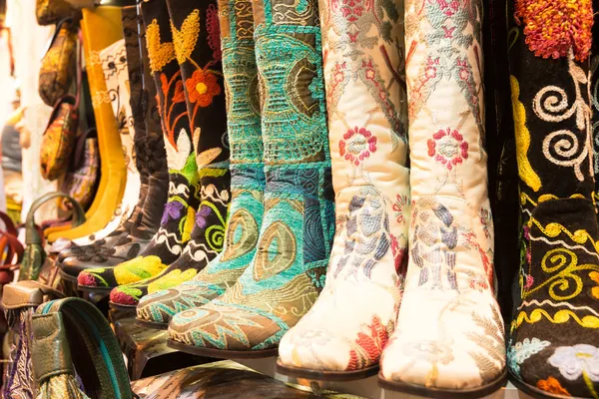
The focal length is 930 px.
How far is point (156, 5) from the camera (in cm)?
133.7
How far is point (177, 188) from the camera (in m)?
1.341
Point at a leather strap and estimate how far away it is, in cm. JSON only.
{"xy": [37, 203], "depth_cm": 165.0}
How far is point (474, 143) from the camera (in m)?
0.967
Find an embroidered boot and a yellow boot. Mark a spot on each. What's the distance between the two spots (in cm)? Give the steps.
Embroidered boot: at (145, 160), depth ≈ 150.6 cm
Yellow boot: at (106, 124), depth ≈ 172.2 cm
Difference in the image plane ≈ 13.2 cm
Depth difference = 172.2 − 150.6 = 21.6 cm
Total distance = √(difference in the image plane² + depth difference²) = √(13.2² + 21.6²) = 25.3 cm
